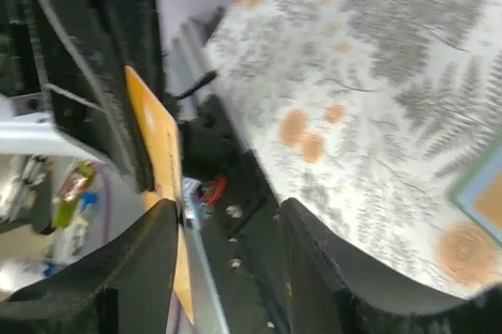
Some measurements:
fingertips to the gold card at pixel [157, 124] along approach axis ... 20 millimeters
lateral correction for the gold card at pixel [157, 124] ... Left
